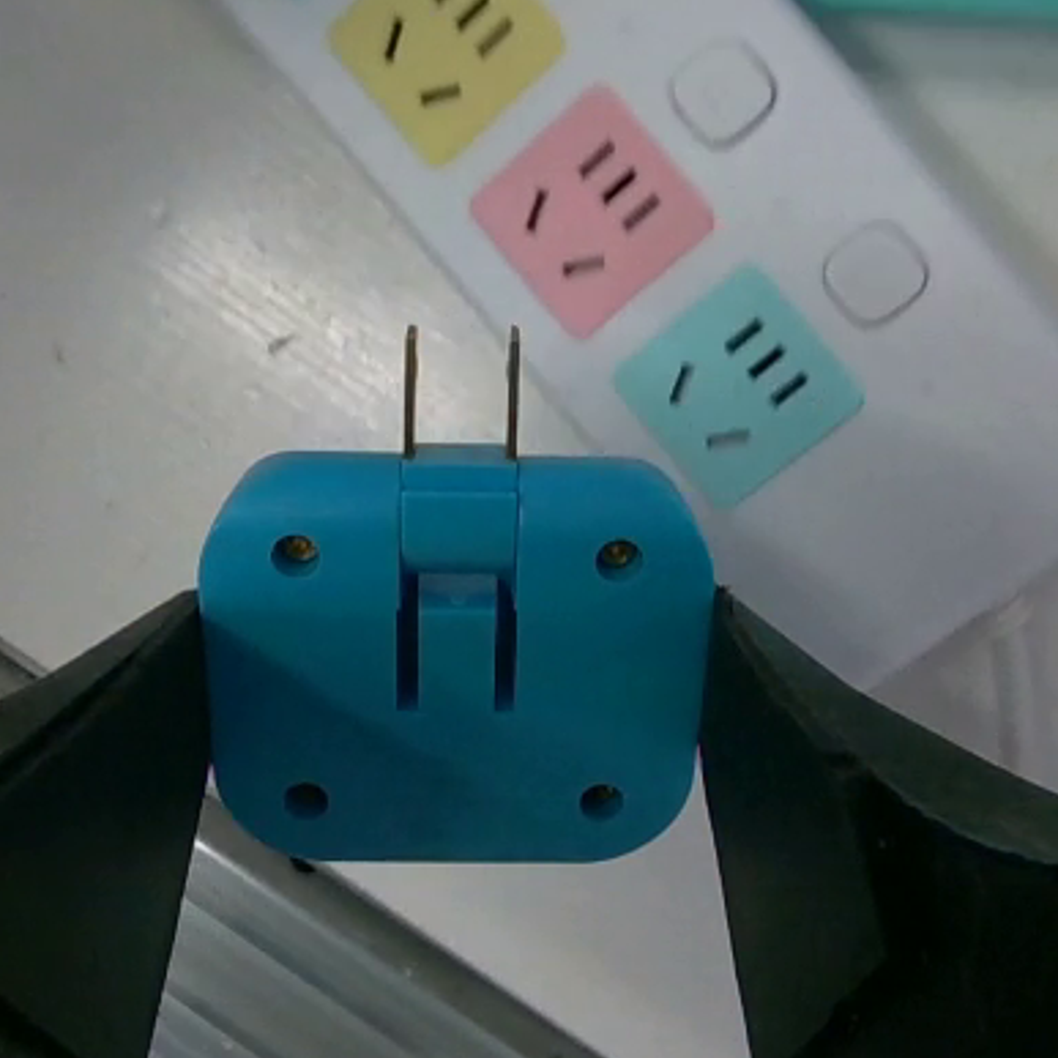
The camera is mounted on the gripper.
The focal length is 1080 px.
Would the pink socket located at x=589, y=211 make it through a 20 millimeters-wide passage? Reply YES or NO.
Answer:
NO
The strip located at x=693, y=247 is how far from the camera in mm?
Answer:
roughly 195 millimeters
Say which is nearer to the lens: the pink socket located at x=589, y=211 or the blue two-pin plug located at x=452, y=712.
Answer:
the blue two-pin plug
